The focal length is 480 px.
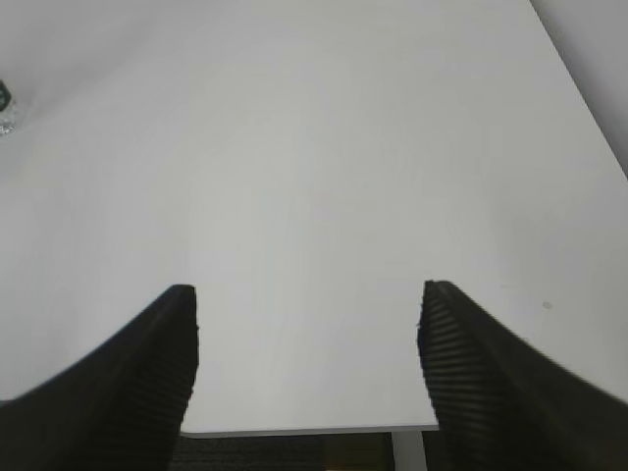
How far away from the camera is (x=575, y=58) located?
0.56m

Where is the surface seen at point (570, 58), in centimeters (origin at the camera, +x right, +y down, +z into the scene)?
(29.8, -18.7, 57.0)

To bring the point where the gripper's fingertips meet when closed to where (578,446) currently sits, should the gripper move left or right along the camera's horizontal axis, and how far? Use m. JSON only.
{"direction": "right", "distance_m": 0.033}

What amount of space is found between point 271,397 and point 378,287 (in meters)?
0.12

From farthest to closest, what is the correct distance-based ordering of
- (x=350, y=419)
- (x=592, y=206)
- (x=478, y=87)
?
(x=478, y=87), (x=592, y=206), (x=350, y=419)

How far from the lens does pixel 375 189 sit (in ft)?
1.47

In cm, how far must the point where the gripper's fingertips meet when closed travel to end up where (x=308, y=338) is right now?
25.3

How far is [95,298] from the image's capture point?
0.38 meters

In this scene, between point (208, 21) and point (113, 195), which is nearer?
point (113, 195)

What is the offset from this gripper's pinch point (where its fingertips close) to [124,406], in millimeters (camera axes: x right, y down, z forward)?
(-29, 4, -45)

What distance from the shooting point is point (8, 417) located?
0.07 m

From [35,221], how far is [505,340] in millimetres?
440

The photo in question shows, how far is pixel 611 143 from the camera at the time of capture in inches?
20.00

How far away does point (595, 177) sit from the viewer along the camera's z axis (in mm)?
456

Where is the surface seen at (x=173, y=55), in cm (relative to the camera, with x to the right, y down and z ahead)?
(-16.4, -18.6, 55.5)

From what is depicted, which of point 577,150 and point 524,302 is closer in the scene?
point 524,302

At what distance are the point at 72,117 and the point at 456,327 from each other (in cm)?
49.7

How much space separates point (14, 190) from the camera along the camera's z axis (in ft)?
1.45

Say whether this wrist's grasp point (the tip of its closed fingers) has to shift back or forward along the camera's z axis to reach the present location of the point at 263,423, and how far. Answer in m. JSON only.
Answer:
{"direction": "forward", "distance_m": 0.209}

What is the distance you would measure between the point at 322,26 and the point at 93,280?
0.40m

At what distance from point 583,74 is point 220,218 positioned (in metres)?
0.44

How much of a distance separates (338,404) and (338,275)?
10.2cm

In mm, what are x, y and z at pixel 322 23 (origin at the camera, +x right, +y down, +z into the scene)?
(8, -242, 602)

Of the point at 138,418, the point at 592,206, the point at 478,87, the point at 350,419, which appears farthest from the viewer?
the point at 478,87

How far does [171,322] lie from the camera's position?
9.9 centimetres

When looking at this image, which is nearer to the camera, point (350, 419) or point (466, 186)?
point (350, 419)

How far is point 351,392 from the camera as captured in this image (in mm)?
343
